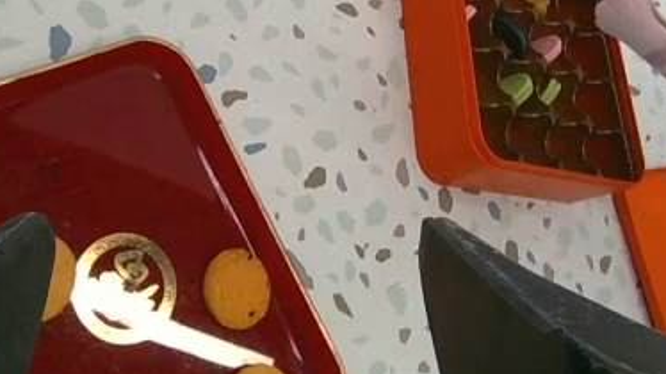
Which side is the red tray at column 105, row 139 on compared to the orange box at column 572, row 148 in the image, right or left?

left

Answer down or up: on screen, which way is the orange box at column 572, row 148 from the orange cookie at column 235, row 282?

up

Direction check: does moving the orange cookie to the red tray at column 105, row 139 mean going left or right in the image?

left

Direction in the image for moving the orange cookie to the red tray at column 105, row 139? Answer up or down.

up

